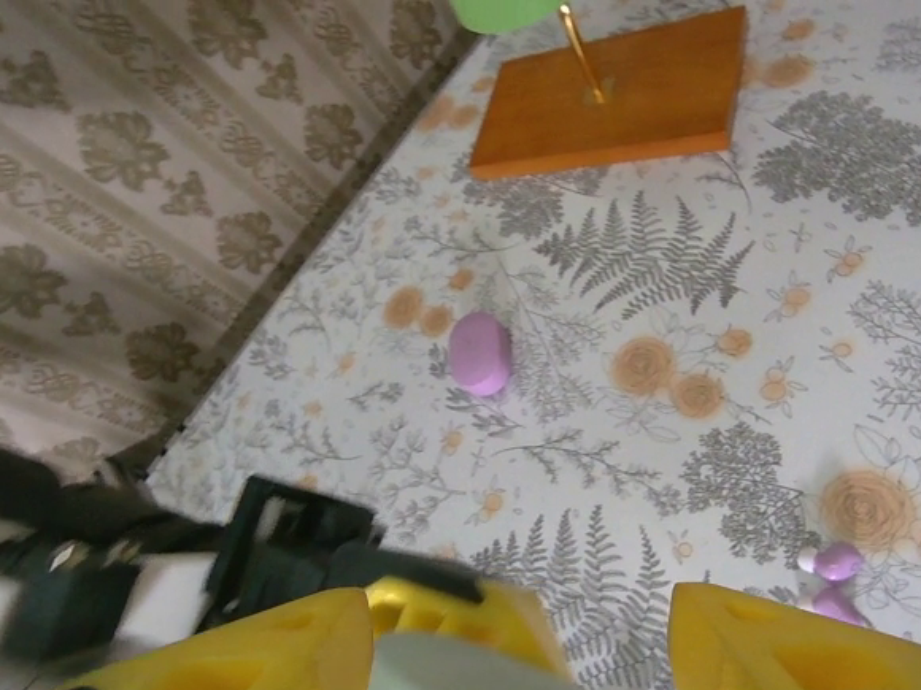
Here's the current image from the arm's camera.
Prompt: Give me the width of the lilac case, please.
A. 0.169m
B. 0.329m
C. 0.087m
D. 0.045m
Response: D. 0.045m

